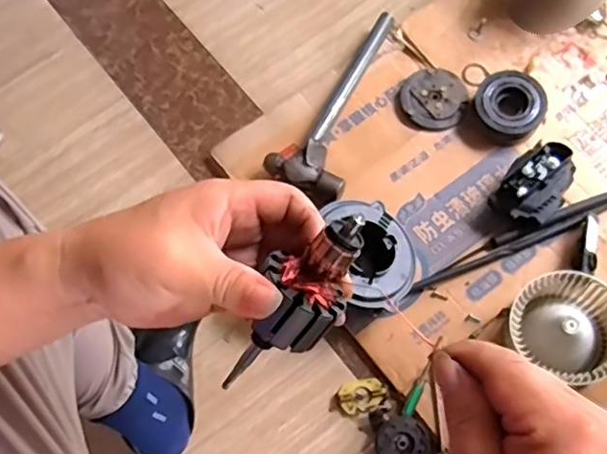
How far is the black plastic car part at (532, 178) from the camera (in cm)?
79.4
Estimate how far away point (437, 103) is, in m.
0.860
